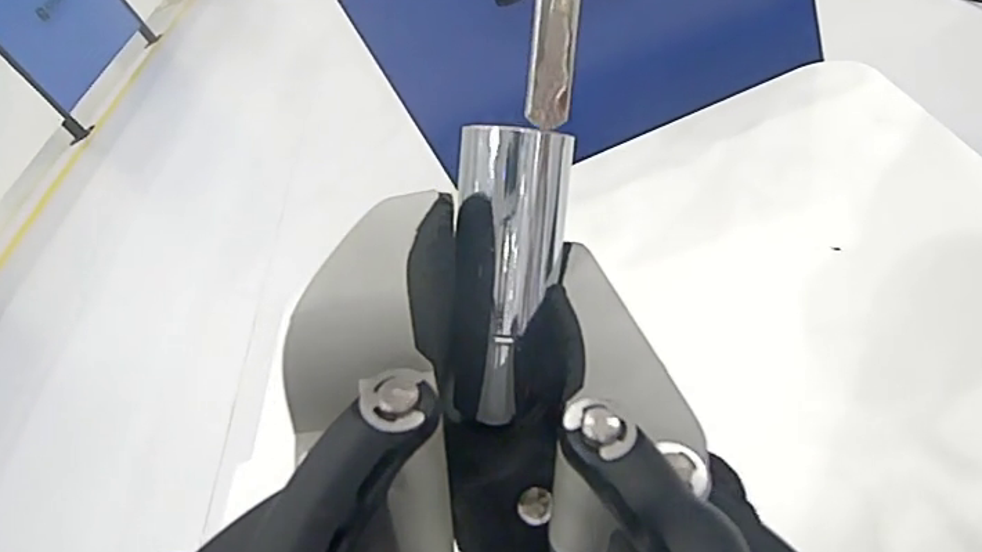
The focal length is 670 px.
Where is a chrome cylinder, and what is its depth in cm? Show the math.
Position in the image: (517, 168)
Endpoints: (492, 424), (519, 127)
Size in pixels = sqrt((519 - 492)^2 + (424 - 127)^2) = 298 px
Actual size: about 4.8 cm
Depth = focal length * actual size / size in pixels = 670 * 4.8 / 298 = 10.8 cm
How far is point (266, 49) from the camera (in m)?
3.608
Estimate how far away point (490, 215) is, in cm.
10.8
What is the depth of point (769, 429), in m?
0.382
